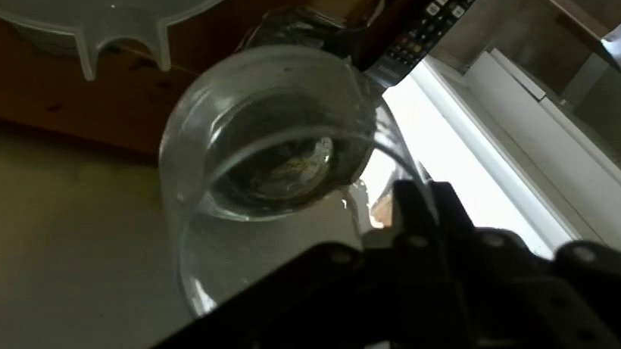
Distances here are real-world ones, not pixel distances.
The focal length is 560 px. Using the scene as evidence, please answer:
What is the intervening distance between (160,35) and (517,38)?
5.478 feet

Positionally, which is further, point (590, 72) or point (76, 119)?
point (590, 72)

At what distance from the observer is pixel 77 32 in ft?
0.721

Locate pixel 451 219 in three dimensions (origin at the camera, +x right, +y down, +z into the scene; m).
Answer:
(0.036, 0.011, 0.141)

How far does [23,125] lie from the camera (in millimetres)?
428

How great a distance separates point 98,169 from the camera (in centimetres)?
44.9

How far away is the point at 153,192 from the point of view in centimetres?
46.4

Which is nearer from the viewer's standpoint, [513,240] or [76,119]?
[513,240]

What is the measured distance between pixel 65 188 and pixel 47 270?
74 mm

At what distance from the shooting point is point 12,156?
0.412 meters

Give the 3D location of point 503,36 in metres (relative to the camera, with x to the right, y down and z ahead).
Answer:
(0.591, -0.423, 1.670)

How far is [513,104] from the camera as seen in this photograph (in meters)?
1.476

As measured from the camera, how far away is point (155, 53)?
232 mm

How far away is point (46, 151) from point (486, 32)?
1469 mm

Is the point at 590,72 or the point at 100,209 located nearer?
the point at 100,209

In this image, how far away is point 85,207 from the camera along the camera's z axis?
0.420 m

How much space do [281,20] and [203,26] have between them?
58 millimetres
